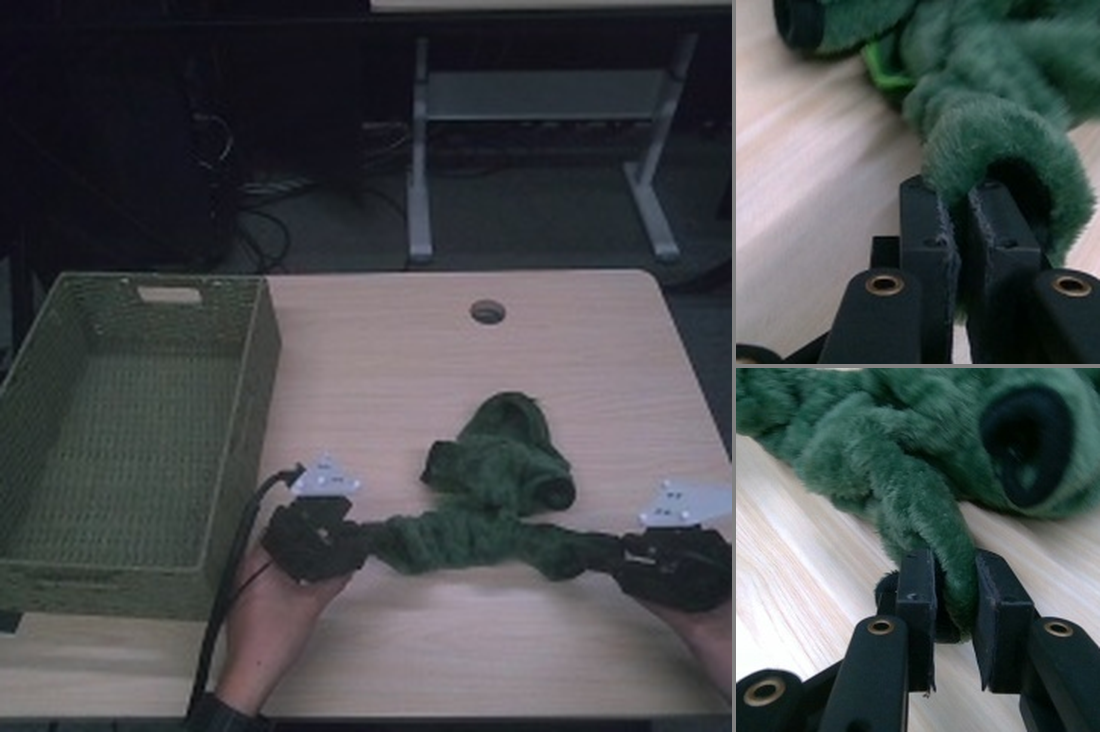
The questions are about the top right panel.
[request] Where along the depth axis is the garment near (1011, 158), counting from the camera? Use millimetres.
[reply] 110
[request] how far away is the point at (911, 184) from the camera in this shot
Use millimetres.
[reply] 115
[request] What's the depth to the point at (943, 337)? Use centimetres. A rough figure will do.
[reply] 8
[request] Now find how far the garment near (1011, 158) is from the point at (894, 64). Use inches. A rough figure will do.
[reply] 4
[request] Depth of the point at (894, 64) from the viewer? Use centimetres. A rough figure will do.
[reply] 19
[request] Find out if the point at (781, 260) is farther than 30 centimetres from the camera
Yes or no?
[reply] no
